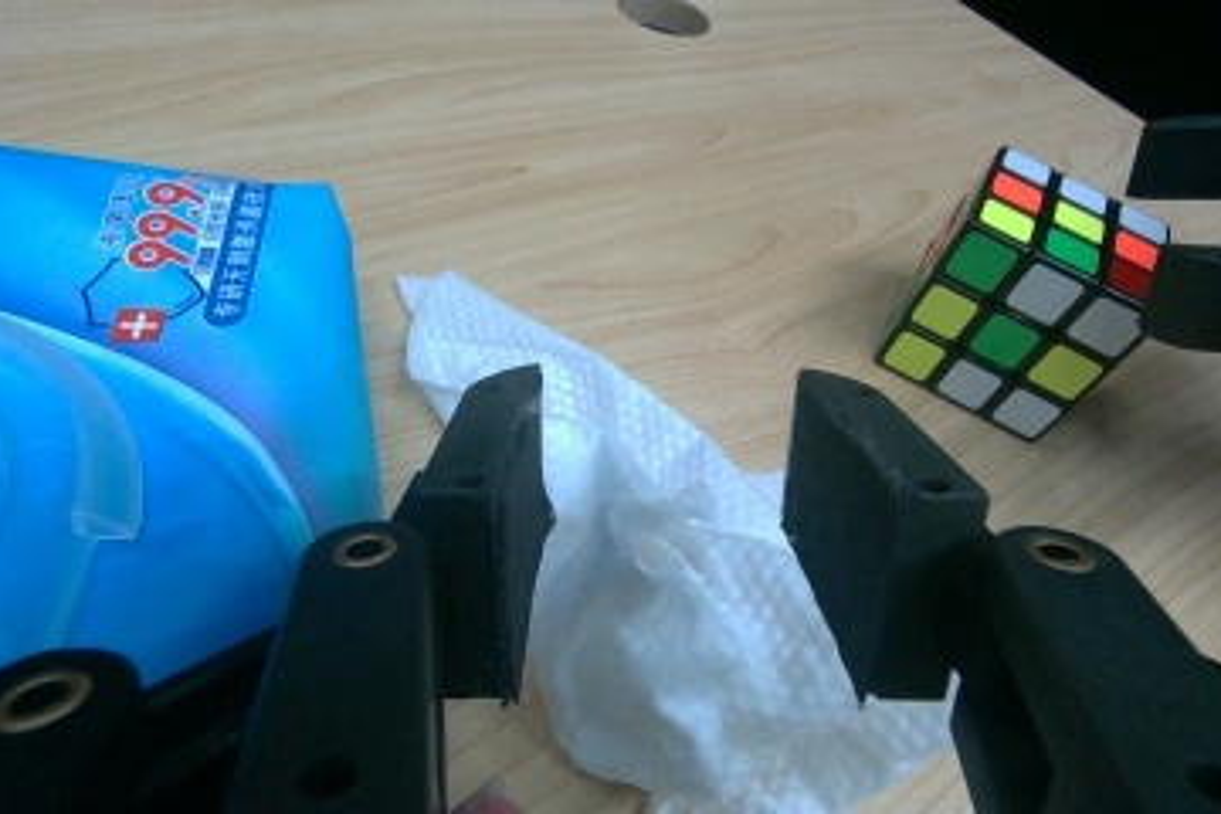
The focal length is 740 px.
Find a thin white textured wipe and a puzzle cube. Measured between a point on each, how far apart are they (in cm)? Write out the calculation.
Thin white textured wipe: pixel (686, 669), depth: about 13.2 cm
Puzzle cube: pixel (1012, 330), depth: about 21.0 cm
Offset in the image plane: about 12.4 cm
Depth offset = 21.0 - 13.2 = 7.8 cm
Total distance = sqrt(offset in the image plane^2 + depth offset^2) = sqrt(12.4^2 + 7.8^2) = 14.6 cm
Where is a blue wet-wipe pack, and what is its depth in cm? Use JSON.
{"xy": [127, 435], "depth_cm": 9.8}
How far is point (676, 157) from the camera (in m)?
0.294
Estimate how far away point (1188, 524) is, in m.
0.223
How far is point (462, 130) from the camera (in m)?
0.274
